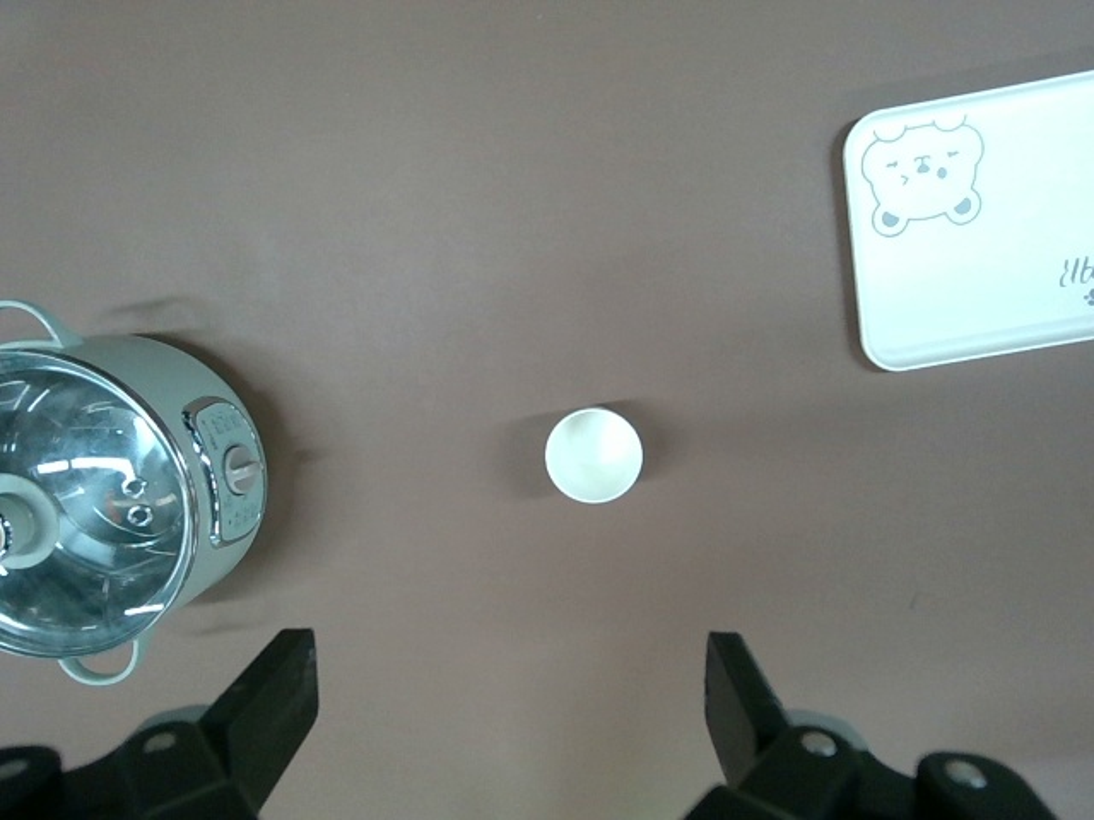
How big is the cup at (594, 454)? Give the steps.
Actual span ≈ 7.6 cm
Edge pixels: (594, 407), (594, 503)
Apparent span = 503 - 407 = 96 px
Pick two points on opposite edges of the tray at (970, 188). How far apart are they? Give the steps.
Actual span ≈ 22.1 cm
Edge pixels: (964, 96), (994, 354)
Apparent span = sqrt((994 - 964)^2 + (354 - 96)^2) = 260 px
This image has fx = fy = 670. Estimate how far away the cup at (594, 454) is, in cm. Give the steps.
Distance from the camera = focal length * actual span / apparent span = 670 * 7.6 / 96 = 53.0 cm
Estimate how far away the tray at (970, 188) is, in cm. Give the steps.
Distance from the camera = focal length * actual span / apparent span = 670 * 22.1 / 260 = 57.0 cm
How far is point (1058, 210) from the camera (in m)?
0.56
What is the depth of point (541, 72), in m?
0.56
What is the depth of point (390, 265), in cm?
59.1
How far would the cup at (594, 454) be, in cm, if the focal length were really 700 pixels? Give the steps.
Distance from the camera = focal length * actual span / apparent span = 700 * 7.6 / 96 = 55.4 cm
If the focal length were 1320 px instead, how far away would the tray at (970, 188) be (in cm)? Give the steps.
Distance from the camera = focal length * actual span / apparent span = 1320 * 22.1 / 260 = 112.2 cm
